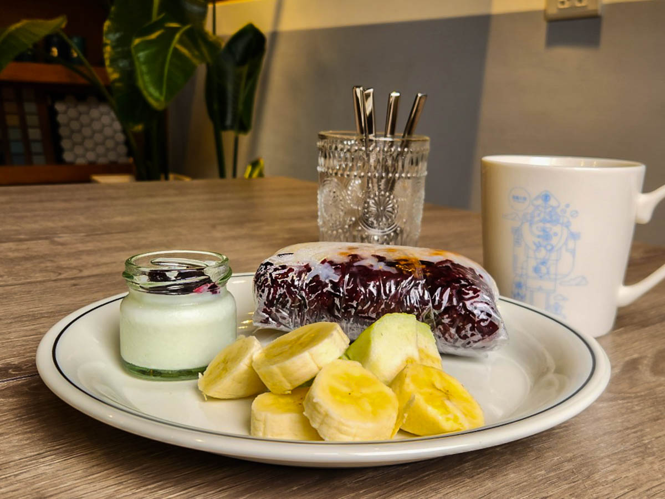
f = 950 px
The white plate at (220, 426) and the clear plastic wrap at (381, 292) are 5 in apart.
Edge to edge, the glass yogurt jar spans 2 in.
The camera sees the clear plastic wrap at a depth of 19 in.
In actual size, the bigger of the white plate at (220, 426) and the clear plastic wrap is the white plate.
The glass yogurt jar has a depth from the camera of 17 in.
